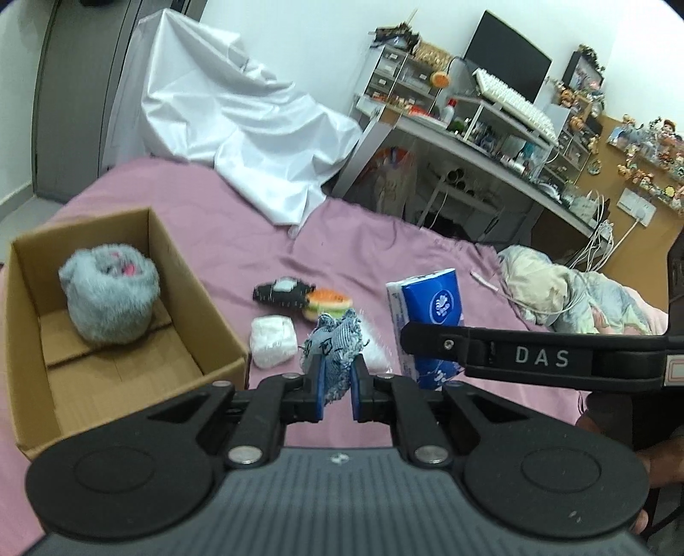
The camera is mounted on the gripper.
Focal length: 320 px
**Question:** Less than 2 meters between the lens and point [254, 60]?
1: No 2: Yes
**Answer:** 2

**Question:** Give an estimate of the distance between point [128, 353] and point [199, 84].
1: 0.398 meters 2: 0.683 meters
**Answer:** 2

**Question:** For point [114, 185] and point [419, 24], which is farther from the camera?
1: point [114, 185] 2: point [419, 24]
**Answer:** 2

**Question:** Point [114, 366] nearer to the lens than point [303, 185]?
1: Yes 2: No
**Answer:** 1

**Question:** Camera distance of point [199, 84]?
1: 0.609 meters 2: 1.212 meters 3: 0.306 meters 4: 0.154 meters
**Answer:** 1

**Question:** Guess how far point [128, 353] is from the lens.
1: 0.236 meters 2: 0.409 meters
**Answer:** 1

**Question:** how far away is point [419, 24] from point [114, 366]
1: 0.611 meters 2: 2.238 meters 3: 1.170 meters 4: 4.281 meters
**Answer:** 3

